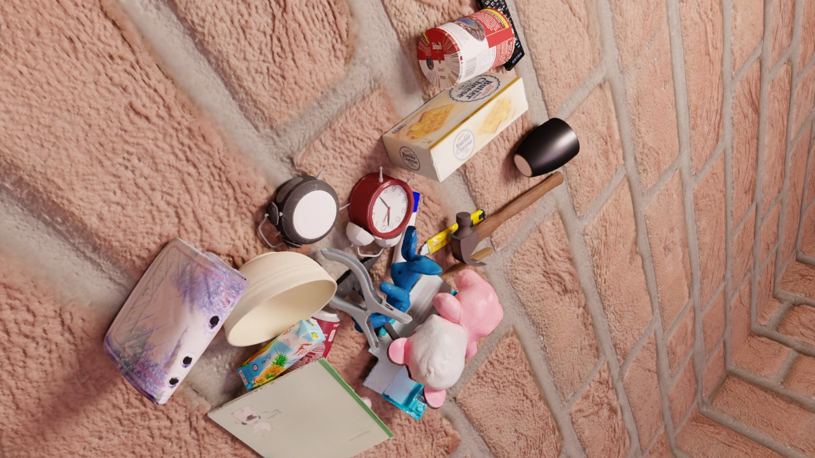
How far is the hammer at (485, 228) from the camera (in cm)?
108.9
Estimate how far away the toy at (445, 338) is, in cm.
96.3
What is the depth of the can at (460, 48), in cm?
85.0
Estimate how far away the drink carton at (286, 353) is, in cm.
79.7
